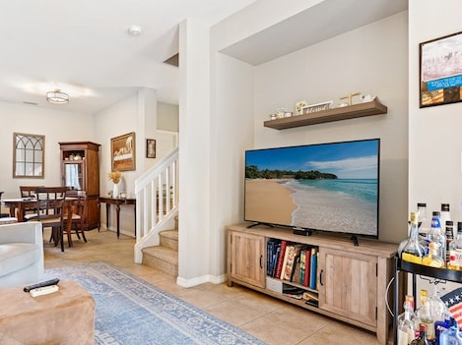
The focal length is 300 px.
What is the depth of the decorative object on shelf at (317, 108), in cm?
276.2
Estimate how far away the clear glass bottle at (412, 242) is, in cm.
162.8
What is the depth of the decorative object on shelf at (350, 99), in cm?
255.7
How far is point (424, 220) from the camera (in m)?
1.82
